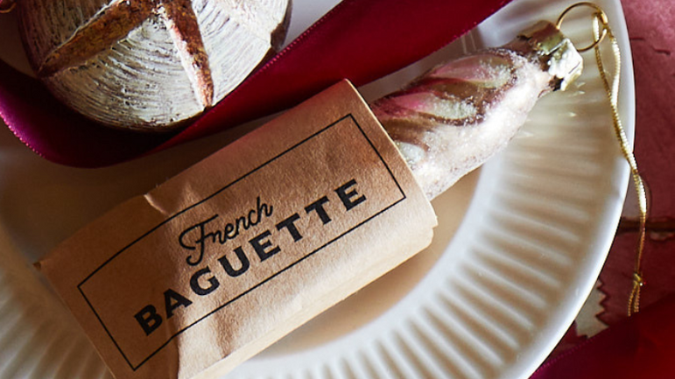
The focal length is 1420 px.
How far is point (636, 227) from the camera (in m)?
0.366
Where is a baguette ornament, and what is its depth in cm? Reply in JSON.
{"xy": [290, 215], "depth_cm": 31.7}
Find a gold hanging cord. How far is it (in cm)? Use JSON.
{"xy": [625, 144], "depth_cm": 33.6}
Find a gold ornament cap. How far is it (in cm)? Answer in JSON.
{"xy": [555, 52], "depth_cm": 32.8}
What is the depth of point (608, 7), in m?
0.340
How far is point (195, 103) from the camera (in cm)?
32.1
